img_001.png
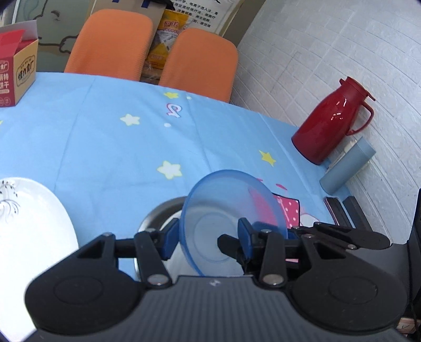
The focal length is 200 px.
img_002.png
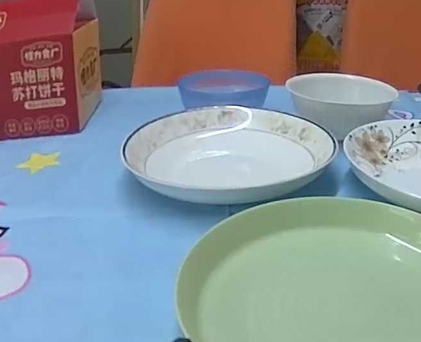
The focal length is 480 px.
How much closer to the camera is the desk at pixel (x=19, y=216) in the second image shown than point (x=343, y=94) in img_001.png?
101 mm
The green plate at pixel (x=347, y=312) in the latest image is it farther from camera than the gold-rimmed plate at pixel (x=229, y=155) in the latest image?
no
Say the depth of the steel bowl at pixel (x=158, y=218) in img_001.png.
191 mm
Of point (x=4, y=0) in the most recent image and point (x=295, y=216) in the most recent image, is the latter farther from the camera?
no
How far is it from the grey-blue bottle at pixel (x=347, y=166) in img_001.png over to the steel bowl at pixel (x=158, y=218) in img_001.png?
474 mm
